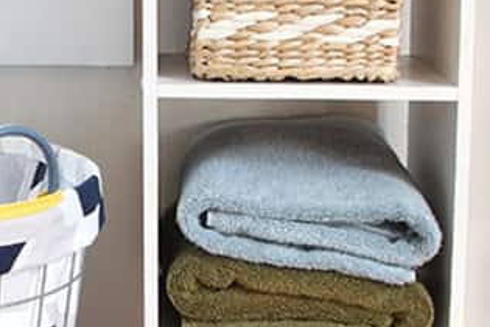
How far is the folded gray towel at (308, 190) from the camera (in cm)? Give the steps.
Edges: (178, 188), (441, 230)
Real size: about 25.4 cm
Size in the image = sqrt((441 - 178)^2 + (230 - 188)^2) = 266 px
Focal length: about 1460 px
Distance = focal length * real size / size in the image = 1460 * 25.4 / 266 = 139.4 cm
